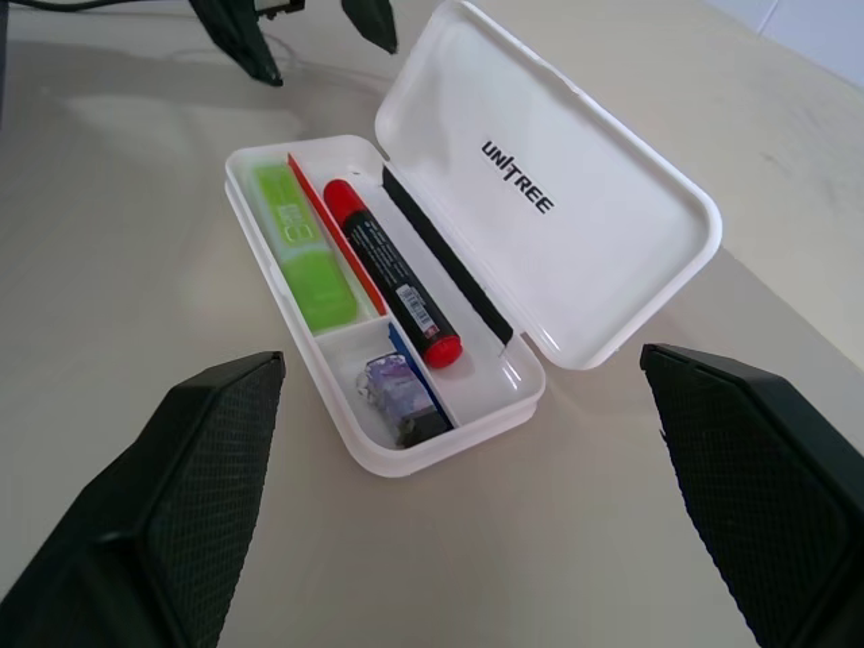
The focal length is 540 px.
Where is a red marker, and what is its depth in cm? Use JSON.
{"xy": [419, 313], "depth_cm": 25.1}
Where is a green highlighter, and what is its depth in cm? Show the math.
Location: (301, 250)
Edge pixels: (276, 257), (322, 235)
Size in the image = sqrt((322 - 276)**2 + (257 - 235)**2) = 51 px
Physical size ~ 2.6 cm
Depth = focal length * physical size / size in the image = 540 * 2.6 / 51 = 27.5 cm
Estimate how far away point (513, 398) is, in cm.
24.7
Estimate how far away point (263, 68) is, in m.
0.247
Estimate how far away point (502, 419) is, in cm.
22.7
